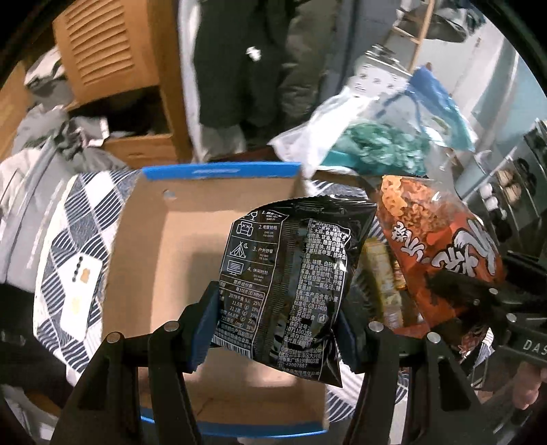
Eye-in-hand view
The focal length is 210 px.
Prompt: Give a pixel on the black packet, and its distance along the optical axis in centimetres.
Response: (294, 277), 9.8cm

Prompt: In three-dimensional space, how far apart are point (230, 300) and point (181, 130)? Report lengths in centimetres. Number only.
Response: 71.8

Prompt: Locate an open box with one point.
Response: (154, 260)

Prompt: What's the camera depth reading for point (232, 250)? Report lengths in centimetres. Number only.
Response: 11.4

